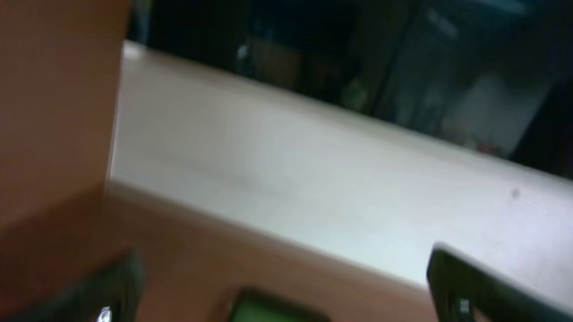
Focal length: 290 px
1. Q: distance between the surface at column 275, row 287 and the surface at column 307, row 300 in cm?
7.7 cm
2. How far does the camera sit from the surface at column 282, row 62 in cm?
71.9 cm
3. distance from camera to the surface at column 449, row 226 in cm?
74.1 cm
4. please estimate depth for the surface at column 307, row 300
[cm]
63.8 cm
